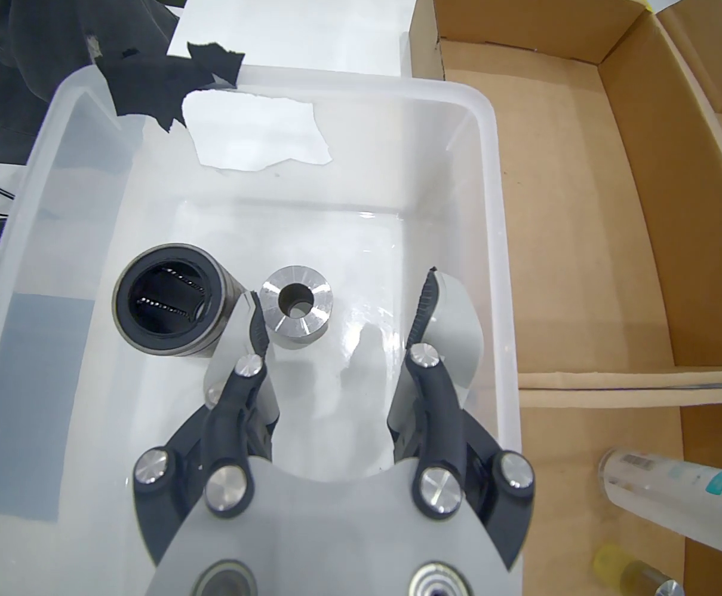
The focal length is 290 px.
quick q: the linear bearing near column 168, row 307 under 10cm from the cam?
No
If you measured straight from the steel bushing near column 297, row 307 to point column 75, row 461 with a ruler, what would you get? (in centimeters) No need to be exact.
17cm
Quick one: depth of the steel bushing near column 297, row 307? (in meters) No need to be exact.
Approximately 0.16m.
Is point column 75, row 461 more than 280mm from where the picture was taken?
No
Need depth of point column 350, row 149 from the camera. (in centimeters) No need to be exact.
About 16cm.
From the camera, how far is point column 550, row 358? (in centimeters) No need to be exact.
Maybe 20cm.
